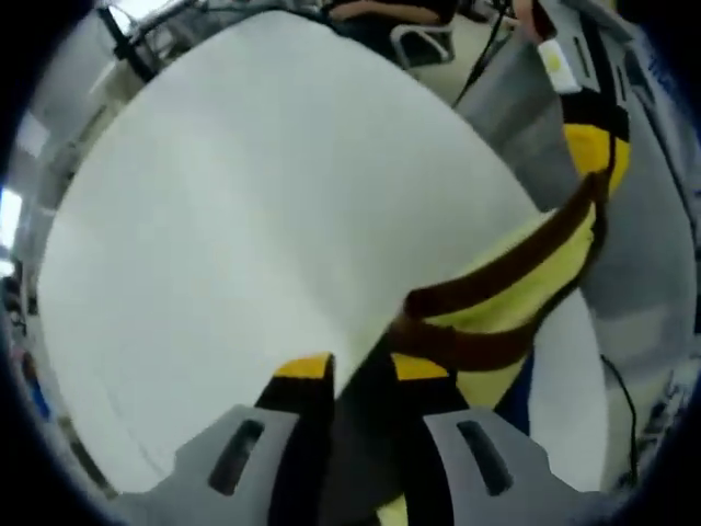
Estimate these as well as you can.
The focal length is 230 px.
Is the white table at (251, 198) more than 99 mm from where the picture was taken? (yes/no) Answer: Yes.
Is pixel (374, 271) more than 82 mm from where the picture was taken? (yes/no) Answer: Yes.
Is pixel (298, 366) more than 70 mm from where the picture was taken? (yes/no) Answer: Yes.
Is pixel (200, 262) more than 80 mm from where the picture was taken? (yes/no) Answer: Yes.
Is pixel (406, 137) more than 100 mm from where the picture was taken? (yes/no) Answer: Yes.
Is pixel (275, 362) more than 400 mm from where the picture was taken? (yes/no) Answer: No.
